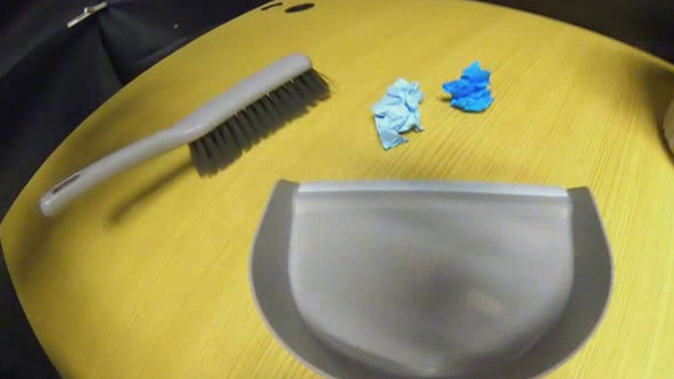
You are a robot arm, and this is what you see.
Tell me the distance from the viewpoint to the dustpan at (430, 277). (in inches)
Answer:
7.9 inches
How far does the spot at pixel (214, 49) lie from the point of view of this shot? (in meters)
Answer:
0.554 meters
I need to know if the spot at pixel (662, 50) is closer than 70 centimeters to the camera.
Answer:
yes
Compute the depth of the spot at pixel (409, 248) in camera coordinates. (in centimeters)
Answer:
21.4 centimeters
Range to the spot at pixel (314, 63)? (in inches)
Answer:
16.4 inches
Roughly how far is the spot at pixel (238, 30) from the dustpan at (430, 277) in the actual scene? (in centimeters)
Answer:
61.3 centimeters
